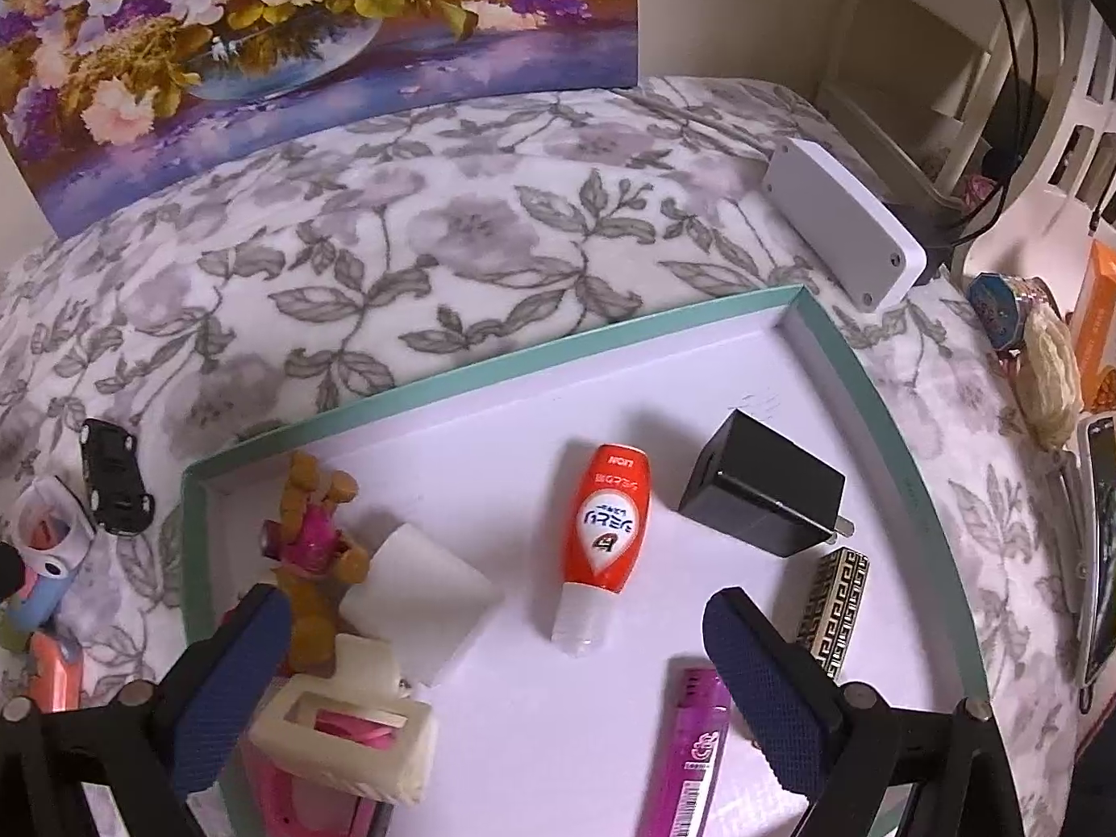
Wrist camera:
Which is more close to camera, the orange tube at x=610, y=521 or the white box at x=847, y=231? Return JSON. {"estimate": "orange tube"}
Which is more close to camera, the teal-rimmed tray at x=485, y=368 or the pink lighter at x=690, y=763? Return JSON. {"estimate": "pink lighter"}
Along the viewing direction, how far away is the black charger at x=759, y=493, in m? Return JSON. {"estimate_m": 0.145}
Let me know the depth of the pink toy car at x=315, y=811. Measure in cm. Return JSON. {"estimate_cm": 14.6}
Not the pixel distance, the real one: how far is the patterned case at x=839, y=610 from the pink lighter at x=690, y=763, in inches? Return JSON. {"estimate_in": 3.0}
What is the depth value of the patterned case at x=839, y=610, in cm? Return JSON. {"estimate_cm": 14.1}
